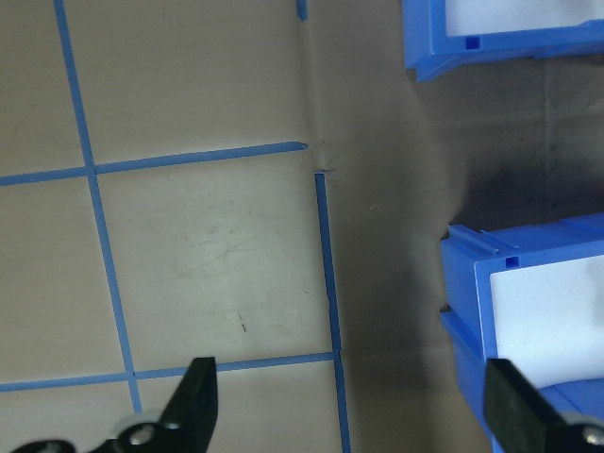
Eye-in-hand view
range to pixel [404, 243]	47.4cm
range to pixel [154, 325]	49.7cm
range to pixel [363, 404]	51.0cm
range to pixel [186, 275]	48.5cm
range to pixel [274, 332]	49.6cm
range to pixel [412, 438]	51.7cm
